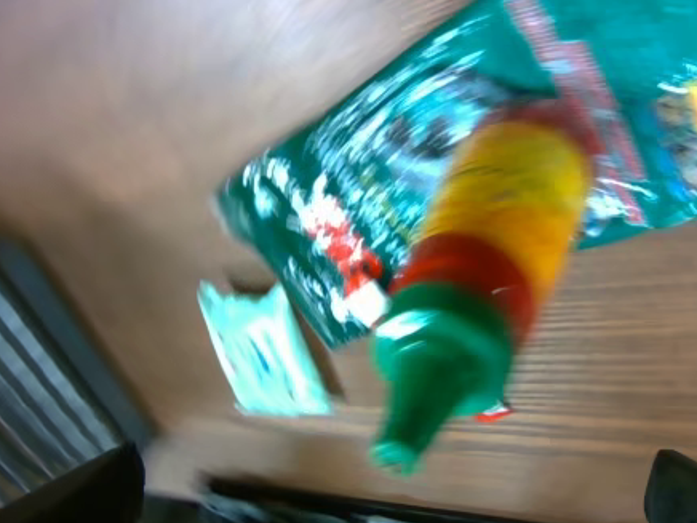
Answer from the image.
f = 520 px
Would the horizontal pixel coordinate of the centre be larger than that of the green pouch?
no
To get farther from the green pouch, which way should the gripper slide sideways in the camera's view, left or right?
left
